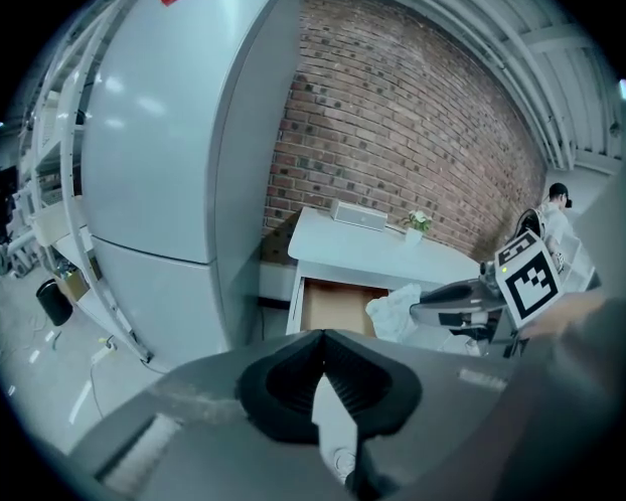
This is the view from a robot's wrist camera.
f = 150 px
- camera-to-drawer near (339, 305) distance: 48.9 cm
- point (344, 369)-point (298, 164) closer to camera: point (344, 369)
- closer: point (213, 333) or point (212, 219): point (212, 219)
